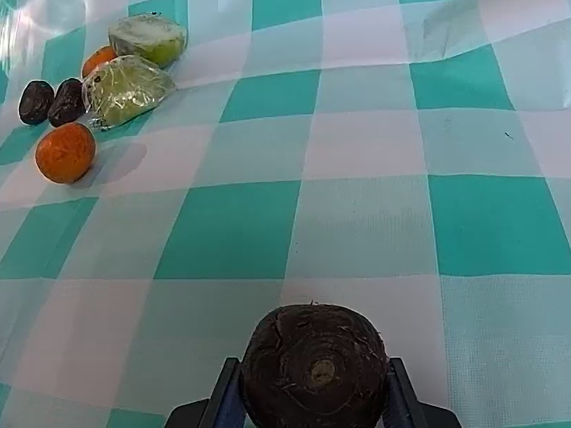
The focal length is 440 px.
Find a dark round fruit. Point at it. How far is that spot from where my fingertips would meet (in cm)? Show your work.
Where the fingertips would meet: pixel (317, 385), depth ~ 12.9 cm
Dark round fruit: pixel (315, 390), depth ~ 10.4 cm
Forward = object depth - fingertip depth = 10.4 - 12.9 = -2.5 cm
Right of the fingertips ~ -0.1 cm
Down from the fingertips ~ -0.6 cm
Distance = sqrt(forward**2 + right**2 + down**2) = sqrt((-2.5)**2 + (-0.1)**2 + (-0.6)**2) = 2.6 cm
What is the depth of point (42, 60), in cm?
34.1
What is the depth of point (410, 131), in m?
0.211
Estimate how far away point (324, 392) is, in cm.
10.4
